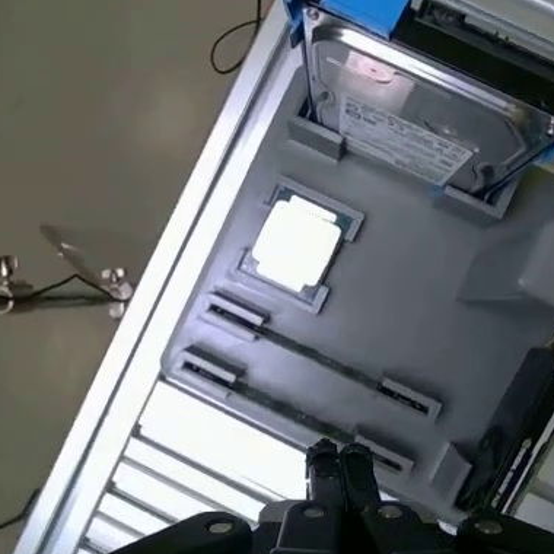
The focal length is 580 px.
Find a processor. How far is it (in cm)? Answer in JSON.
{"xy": [298, 245], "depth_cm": 32.8}
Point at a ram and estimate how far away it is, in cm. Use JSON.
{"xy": [324, 357], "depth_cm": 33.7}
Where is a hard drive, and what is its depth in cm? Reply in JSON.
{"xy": [424, 99], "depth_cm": 21.0}
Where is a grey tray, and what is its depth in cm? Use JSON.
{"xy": [441, 331], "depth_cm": 33.5}
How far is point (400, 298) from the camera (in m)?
0.337
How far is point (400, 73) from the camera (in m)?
0.201
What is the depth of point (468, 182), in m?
0.284
